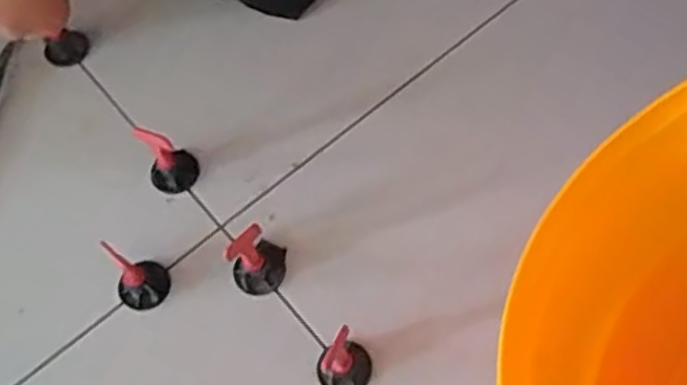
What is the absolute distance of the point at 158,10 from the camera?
0.57 metres

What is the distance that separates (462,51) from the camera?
0.53 m

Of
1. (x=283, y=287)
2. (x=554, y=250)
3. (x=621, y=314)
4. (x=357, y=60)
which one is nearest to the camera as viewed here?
(x=554, y=250)

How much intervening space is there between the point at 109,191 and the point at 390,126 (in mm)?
188

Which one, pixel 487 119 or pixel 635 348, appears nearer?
pixel 635 348

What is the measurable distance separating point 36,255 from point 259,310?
14.5 cm

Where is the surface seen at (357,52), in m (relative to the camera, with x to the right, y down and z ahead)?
(0.010, -0.098, 0.534)

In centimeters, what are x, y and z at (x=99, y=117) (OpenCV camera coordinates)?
(-16.7, -5.2, 53.8)

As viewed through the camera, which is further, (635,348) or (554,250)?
(635,348)

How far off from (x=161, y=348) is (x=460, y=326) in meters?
0.18

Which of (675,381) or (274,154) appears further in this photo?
(274,154)

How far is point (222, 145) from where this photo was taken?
0.52 m

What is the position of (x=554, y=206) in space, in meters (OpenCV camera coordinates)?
(0.076, 0.005, 0.271)

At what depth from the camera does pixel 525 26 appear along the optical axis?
0.54 metres

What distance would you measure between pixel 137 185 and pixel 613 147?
1.074ft

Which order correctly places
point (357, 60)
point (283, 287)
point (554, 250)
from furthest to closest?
1. point (357, 60)
2. point (283, 287)
3. point (554, 250)

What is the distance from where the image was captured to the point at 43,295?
48.4 cm

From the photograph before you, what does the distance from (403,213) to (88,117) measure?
0.23 m

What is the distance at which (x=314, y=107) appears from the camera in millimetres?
521

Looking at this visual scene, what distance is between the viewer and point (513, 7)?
543 mm

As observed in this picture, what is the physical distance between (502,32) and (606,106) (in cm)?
9.1

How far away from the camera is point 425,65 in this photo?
1.729 ft

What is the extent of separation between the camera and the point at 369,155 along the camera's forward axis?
0.50 m
